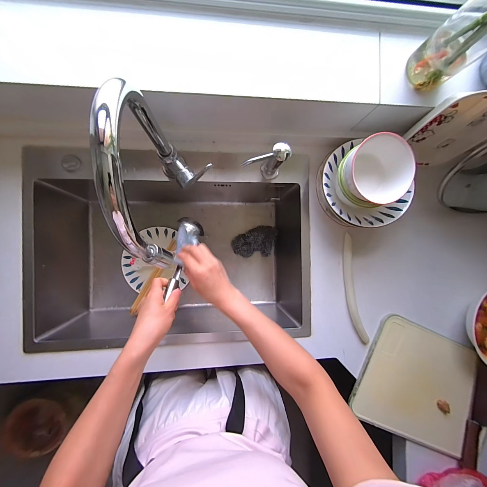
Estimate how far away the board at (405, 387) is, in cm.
60.1
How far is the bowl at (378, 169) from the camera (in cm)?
47.9
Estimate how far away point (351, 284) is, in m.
0.586
